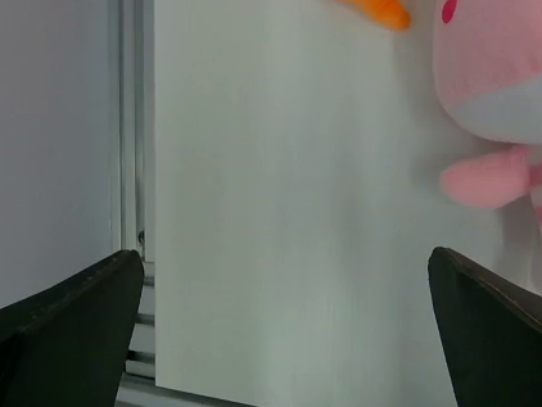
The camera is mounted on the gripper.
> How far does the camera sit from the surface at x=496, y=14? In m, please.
Estimated at 0.184 metres.
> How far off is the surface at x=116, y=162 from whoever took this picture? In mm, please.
Maybe 392 millimetres.
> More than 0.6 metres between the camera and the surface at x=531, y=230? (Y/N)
N
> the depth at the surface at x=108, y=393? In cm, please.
It's about 12.5 centimetres away.
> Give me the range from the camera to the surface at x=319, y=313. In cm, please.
I'd estimate 30.6 centimetres.
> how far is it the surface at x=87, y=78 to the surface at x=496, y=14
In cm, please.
Around 31.1 centimetres.
